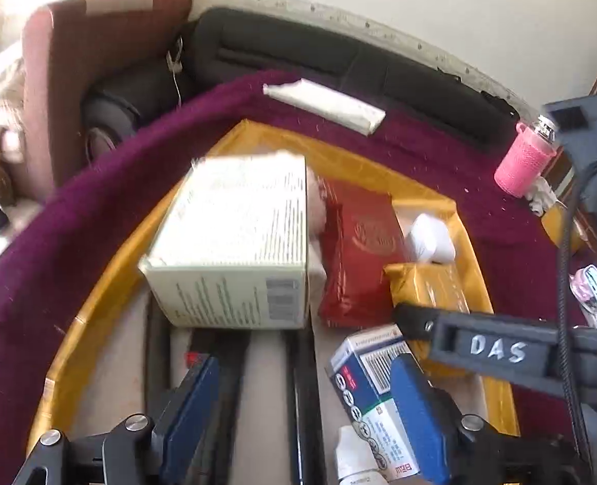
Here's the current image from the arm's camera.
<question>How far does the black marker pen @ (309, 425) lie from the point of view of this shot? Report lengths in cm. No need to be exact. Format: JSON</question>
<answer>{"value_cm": 13}</answer>
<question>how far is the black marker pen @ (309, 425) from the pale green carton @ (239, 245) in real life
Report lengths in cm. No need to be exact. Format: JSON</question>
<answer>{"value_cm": 9}</answer>
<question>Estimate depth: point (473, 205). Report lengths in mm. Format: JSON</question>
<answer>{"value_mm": 419}</answer>
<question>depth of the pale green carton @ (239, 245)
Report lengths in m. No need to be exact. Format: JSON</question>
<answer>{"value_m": 0.14}</answer>
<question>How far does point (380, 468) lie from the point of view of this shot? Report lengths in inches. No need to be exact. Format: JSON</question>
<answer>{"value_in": 4}</answer>
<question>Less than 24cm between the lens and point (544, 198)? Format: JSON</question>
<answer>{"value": false}</answer>
